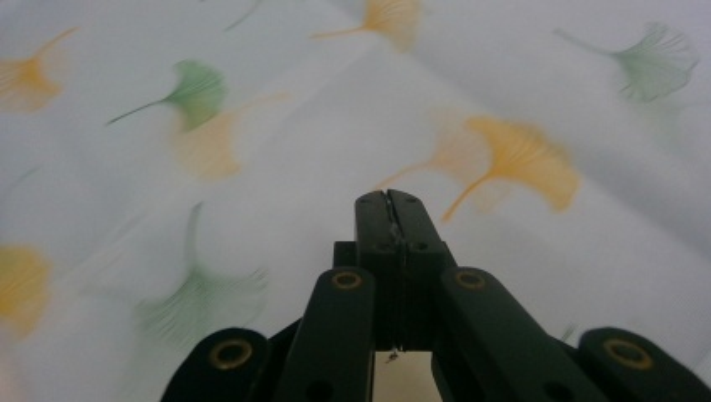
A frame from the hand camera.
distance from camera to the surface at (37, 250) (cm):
16.6
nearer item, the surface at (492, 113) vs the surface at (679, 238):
surface at (679, 238)
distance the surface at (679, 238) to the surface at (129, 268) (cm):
23.0
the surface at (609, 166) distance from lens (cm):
16.3
